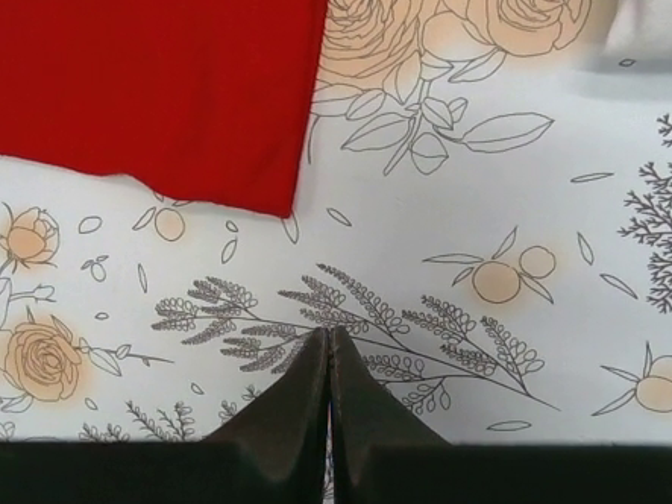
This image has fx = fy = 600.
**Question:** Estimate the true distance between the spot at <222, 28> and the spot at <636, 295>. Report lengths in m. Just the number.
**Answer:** 0.120

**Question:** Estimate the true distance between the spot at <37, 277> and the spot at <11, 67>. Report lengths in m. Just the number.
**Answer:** 0.061

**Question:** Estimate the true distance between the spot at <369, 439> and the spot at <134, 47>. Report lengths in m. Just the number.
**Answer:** 0.124

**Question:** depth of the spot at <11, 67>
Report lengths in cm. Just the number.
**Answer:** 16.6

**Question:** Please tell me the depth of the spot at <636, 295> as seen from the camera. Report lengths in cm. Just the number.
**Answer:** 14.1

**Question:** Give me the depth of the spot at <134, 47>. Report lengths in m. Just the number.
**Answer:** 0.157

